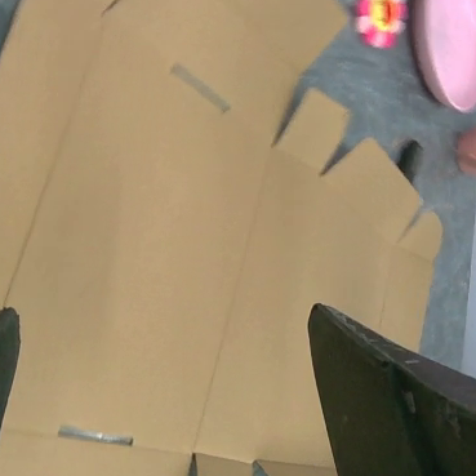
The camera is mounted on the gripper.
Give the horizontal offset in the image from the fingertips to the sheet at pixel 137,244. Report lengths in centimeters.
1.9 cm left
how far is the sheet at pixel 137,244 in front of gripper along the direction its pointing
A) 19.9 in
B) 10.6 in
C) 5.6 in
C
